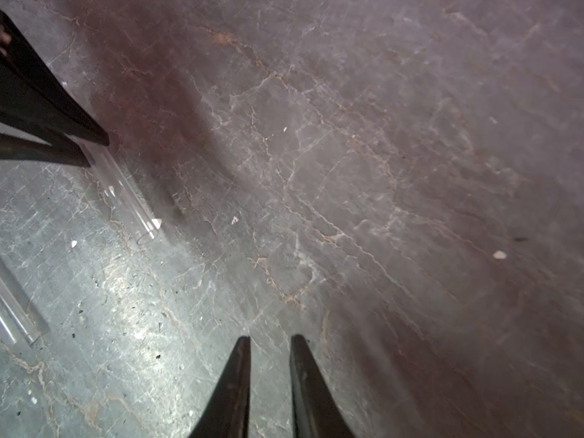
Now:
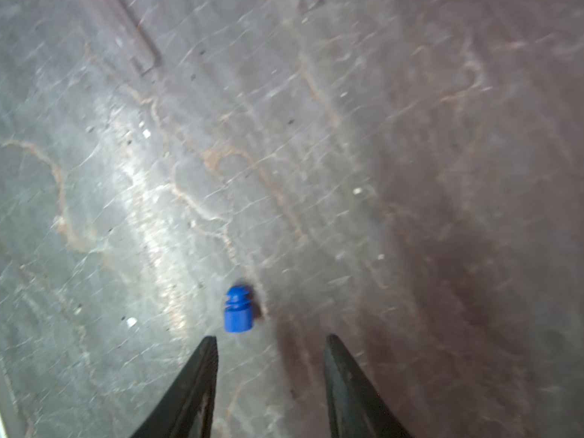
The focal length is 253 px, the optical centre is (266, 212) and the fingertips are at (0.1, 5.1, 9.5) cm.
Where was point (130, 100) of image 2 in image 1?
[21, 371]
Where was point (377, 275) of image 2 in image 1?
out of view
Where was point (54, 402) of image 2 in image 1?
out of view
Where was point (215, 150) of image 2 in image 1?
[94, 402]
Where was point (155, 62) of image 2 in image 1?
[42, 330]
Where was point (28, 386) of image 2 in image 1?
out of view
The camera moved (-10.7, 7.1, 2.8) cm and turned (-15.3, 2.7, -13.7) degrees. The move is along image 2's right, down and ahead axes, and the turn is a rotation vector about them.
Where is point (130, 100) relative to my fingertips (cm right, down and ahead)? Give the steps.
Match in image 1: (21, 371)
Lens distortion: small, but non-square pixels can throw off triangulation
Estimated depth ≈ 14.8 cm
Right of the camera ≈ -8.0 cm
Down from the camera ≈ -6.1 cm
From the fingertips = (right, down, depth) − fingertips = (-8.0, -6.1, 14.8) − (0.1, 5.1, 9.5) = (-8.1, -11.2, 5.3) cm
Is that point where the fingertips would close? no
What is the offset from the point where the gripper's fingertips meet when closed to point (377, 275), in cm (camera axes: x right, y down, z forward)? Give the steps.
Match in image 1: out of view, so can't triangulate
Estimated depth ≈ 14.8 cm
Right of the camera ≈ 6.5 cm
Down from the camera ≈ 3.5 cm
From the fingertips = (right, down, depth) − fingertips = (6.5, 3.5, 14.8) − (0.1, 5.1, 9.5) = (6.4, -1.6, 5.3) cm
Is that point where the fingertips would close? no
